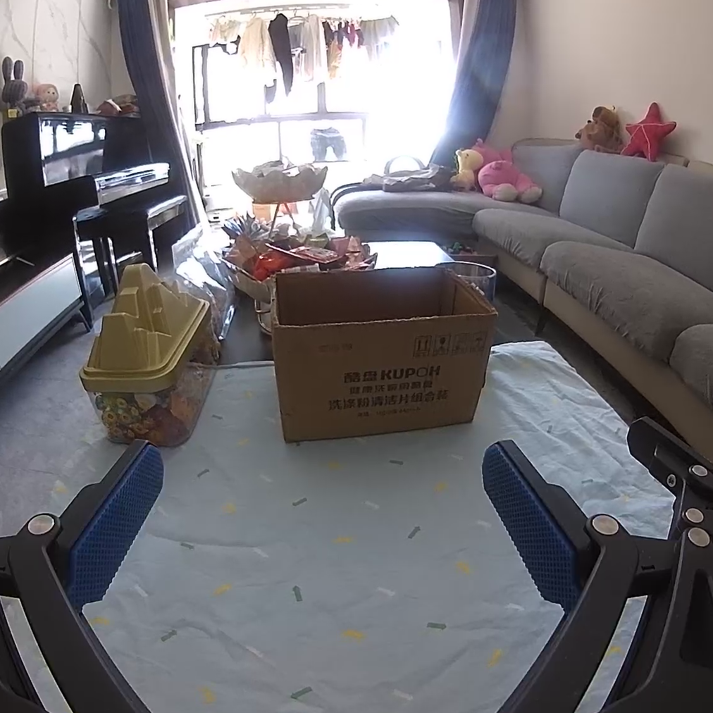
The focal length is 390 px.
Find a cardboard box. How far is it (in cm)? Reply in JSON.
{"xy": [378, 358], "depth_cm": 38.2}
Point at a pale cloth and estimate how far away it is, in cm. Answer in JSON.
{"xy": [328, 567], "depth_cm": 28.7}
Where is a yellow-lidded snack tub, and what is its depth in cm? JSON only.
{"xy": [147, 358], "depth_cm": 38.8}
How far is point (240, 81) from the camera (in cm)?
340.4
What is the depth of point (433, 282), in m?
0.51
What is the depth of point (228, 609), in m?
0.25
